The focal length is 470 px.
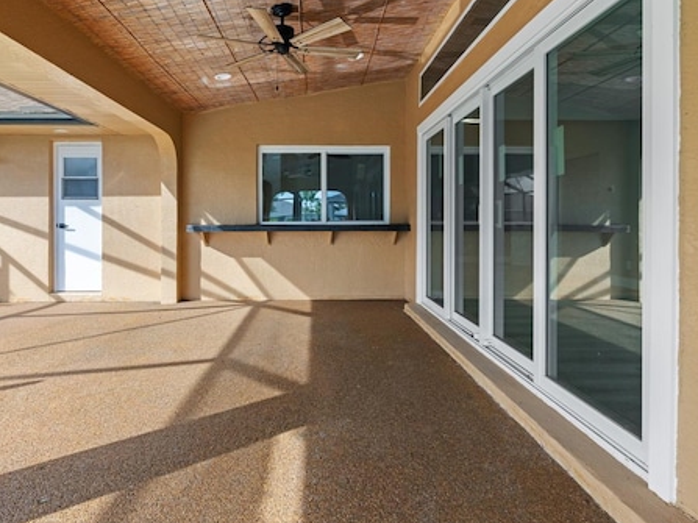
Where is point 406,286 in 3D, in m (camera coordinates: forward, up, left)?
(6.41, -0.34, -0.76)

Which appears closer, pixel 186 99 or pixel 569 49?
pixel 569 49

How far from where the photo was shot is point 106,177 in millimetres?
6239

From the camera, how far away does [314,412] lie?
249 cm

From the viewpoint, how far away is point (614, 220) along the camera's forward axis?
2036 millimetres

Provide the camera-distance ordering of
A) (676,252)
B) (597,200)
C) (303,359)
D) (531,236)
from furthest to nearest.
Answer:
(303,359) → (531,236) → (597,200) → (676,252)

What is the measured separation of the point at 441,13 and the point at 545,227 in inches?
111

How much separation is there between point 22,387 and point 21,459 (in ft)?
3.70

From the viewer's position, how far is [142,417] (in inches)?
94.3

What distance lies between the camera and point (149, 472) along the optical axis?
5.97 ft

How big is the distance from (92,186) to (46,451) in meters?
5.26

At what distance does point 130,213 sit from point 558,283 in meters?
5.60

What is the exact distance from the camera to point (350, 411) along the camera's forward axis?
252 centimetres

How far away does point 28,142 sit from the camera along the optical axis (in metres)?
6.18

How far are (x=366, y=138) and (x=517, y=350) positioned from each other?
166 inches

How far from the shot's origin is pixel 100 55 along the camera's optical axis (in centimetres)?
420

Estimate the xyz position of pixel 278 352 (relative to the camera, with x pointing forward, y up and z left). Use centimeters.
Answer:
(378, -74, 58)

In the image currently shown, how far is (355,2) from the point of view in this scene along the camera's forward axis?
402cm

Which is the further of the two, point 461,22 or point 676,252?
point 461,22

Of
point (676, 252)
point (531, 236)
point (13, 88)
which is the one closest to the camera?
point (676, 252)

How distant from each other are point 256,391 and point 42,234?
5.03 meters

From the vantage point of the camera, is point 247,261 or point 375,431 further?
point 247,261

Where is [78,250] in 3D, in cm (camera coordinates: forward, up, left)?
(633, 15, 374)
